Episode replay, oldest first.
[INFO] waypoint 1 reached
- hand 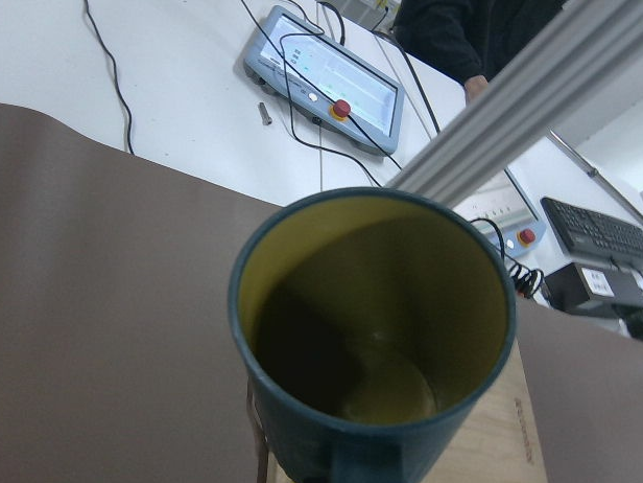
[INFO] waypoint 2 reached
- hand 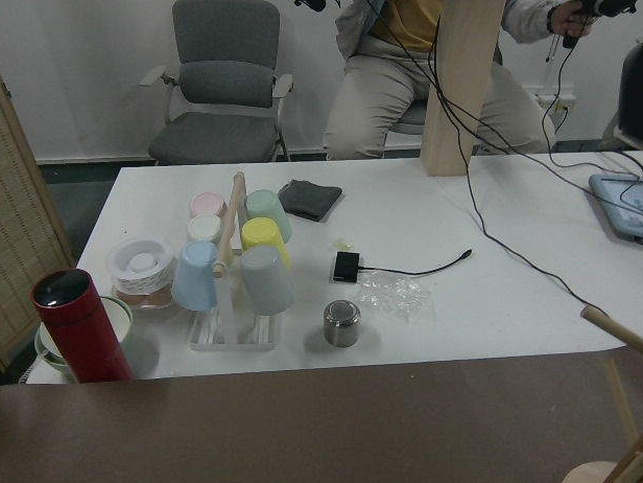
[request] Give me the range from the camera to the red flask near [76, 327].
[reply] The red flask near [76, 327] is at a depth of 19.8in.
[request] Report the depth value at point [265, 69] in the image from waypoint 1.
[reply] The range from the camera to point [265, 69] in the image from waypoint 1 is 31.6in.
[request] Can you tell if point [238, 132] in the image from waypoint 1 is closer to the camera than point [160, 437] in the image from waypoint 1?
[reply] no
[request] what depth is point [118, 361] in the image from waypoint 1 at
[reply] From where the picture was taken, point [118, 361] in the image from waypoint 1 is about 14.7in away.
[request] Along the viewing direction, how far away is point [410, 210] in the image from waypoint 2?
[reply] The depth of point [410, 210] in the image from waypoint 2 is 35.2in.
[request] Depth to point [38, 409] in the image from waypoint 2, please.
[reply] Measured from the camera, point [38, 409] in the image from waypoint 2 is 22.2in away.
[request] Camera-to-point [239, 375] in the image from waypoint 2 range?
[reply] From the look of it, point [239, 375] in the image from waypoint 2 is 23.1in from the camera.
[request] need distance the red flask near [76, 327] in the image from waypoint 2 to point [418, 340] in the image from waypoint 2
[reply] The distance from the red flask near [76, 327] in the image from waypoint 2 to point [418, 340] in the image from waypoint 2 is 16.0in.
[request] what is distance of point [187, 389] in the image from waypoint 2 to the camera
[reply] Relative to the camera, point [187, 389] in the image from waypoint 2 sits at a depth of 22.6in.
